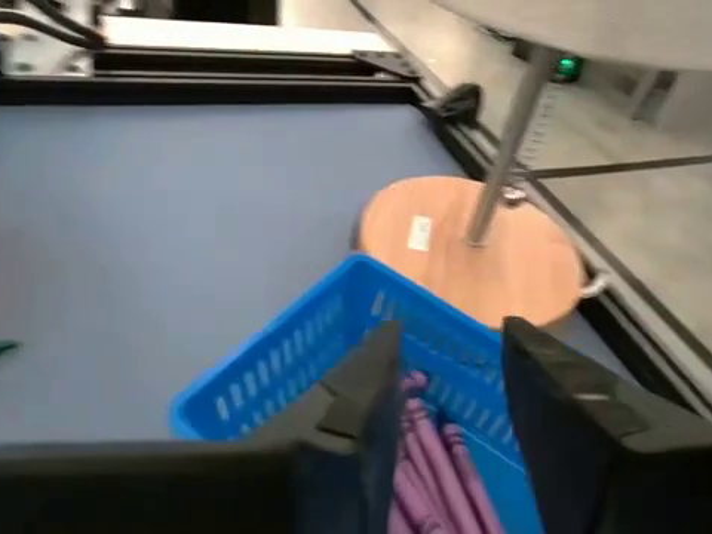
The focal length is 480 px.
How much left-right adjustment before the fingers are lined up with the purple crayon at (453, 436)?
Right: 1.2 centimetres.
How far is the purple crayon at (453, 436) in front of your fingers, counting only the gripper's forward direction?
8.4 centimetres.
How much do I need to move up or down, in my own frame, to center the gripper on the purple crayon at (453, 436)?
Down: 9.6 centimetres.
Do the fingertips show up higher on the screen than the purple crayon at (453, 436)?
Yes.
